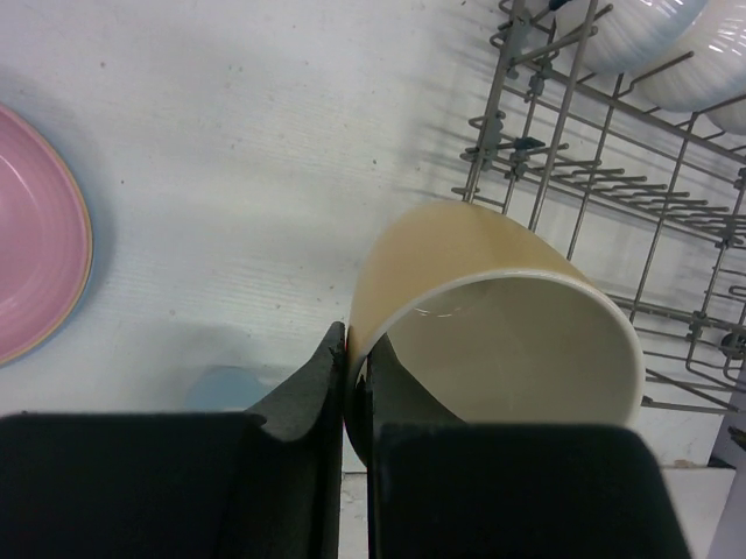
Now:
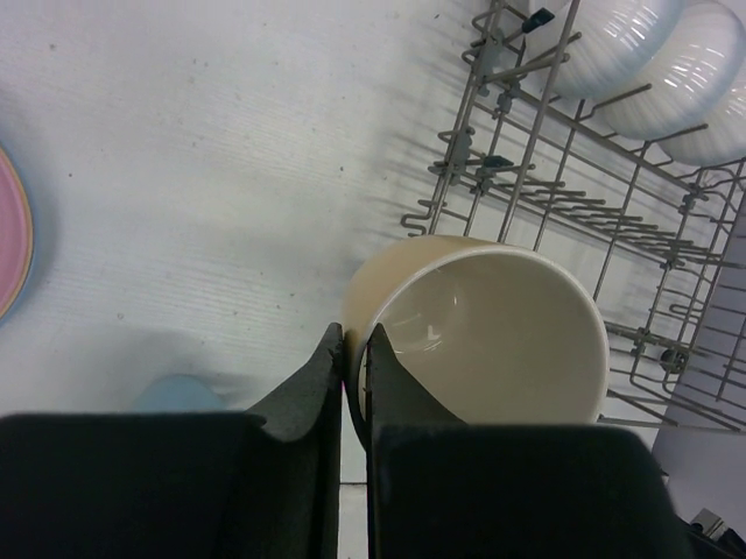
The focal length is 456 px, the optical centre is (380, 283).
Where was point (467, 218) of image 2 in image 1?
[503, 204]
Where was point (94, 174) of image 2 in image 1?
[144, 180]
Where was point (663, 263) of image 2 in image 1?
[719, 242]
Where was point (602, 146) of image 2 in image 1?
[644, 122]
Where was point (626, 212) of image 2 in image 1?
[673, 189]
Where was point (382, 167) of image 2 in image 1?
[415, 157]
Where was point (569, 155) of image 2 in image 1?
[608, 134]
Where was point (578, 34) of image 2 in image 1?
[609, 6]
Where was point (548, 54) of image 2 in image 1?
[578, 29]
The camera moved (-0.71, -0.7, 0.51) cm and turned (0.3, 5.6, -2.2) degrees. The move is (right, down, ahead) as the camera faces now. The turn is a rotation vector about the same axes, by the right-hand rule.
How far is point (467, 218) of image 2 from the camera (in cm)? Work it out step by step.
Match in image 1: (503, 204)
Lens distortion: small
With the camera's turn undone = (503, 204) rotated by (-0.3, -5.6, 2.2) degrees = (459, 212)
Parallax in x = 459 - 467 = -8 px, too small to triangulate
Estimated depth ≈ 44.1 cm
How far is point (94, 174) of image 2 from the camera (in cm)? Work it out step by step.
Match in image 1: (144, 180)
Lens distortion: small
With the camera's turn undone = (144, 180) rotated by (-0.3, -5.6, 2.2) degrees = (89, 166)
Parallax in y = 166 - 174 = -8 px, too small to triangulate
Estimated depth ≈ 32.2 cm
